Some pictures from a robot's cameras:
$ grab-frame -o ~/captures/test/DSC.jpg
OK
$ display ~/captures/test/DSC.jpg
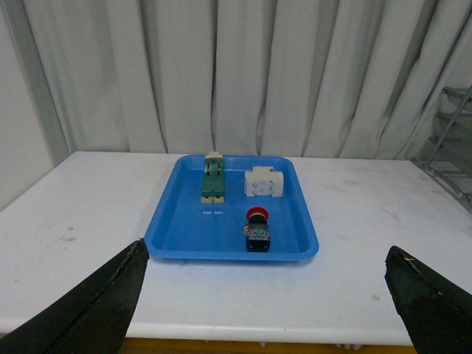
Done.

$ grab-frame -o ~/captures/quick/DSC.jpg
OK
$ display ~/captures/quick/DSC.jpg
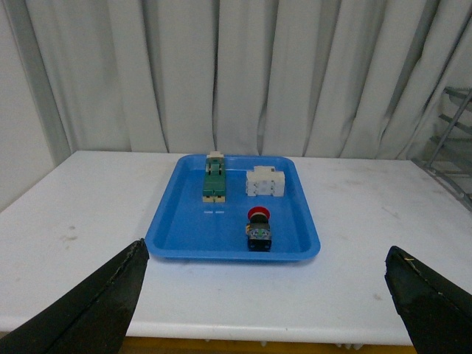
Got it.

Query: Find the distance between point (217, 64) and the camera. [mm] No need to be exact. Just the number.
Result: 627
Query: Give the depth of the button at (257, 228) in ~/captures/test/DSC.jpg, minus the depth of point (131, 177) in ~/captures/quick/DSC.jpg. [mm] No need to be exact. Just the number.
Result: -197
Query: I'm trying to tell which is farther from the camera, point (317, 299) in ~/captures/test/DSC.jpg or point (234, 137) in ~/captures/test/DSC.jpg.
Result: point (234, 137) in ~/captures/test/DSC.jpg
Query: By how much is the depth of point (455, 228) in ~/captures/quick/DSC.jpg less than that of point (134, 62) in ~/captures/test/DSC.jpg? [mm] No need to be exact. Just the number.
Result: 86
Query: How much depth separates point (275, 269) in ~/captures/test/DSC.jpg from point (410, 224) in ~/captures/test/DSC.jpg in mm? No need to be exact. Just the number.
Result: 97
